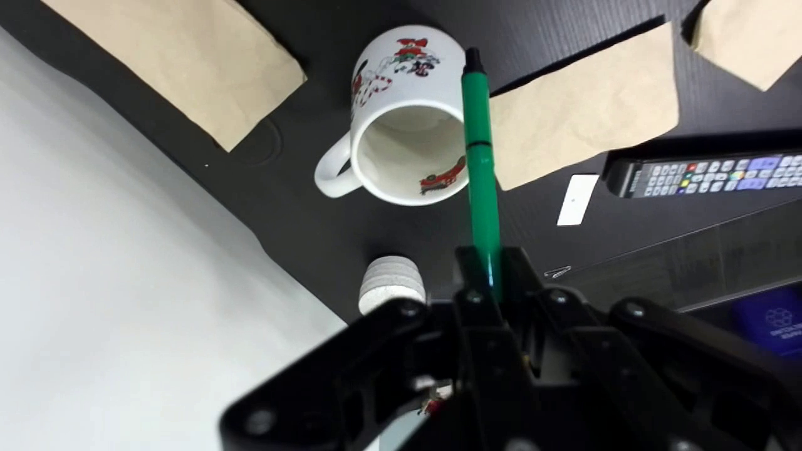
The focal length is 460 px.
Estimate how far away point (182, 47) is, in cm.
35.3
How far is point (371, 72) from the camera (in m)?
0.323
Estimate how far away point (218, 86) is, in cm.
37.3
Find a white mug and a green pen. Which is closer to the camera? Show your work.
White mug: pixel (402, 146), depth ≈ 37.6 cm
Green pen: pixel (474, 77), depth ≈ 18.7 cm
Depths: 18.7 < 37.6
Answer: green pen
